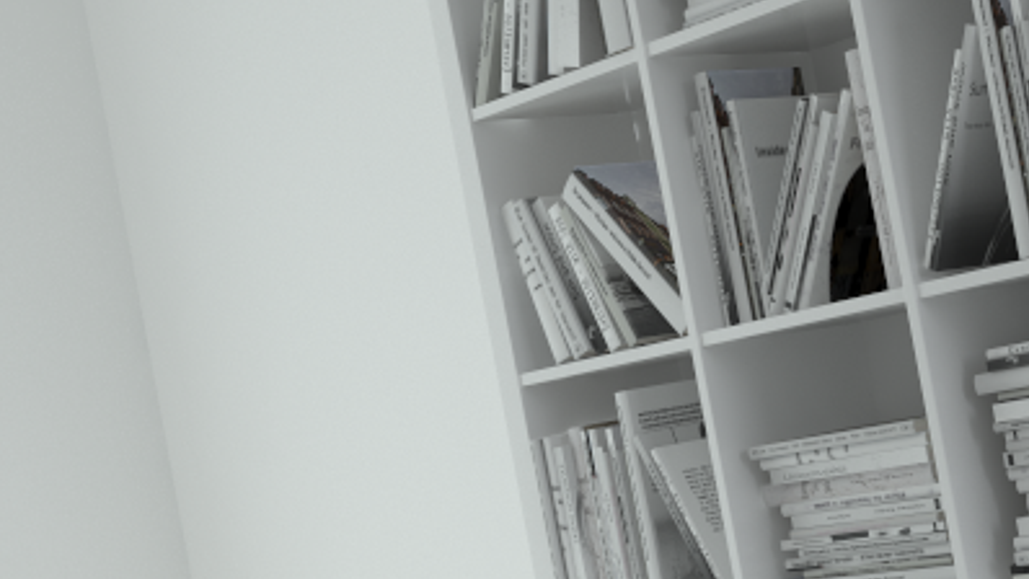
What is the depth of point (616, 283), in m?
3.075
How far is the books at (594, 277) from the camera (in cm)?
316.5
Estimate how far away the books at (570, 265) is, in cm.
318.4
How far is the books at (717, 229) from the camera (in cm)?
300.2
